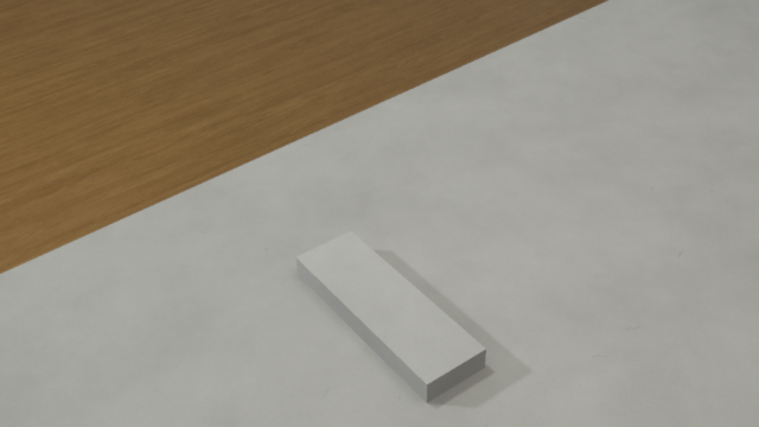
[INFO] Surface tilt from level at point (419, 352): 0 deg
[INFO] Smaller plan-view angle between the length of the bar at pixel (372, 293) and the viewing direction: 35 deg
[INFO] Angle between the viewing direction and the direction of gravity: 52 deg
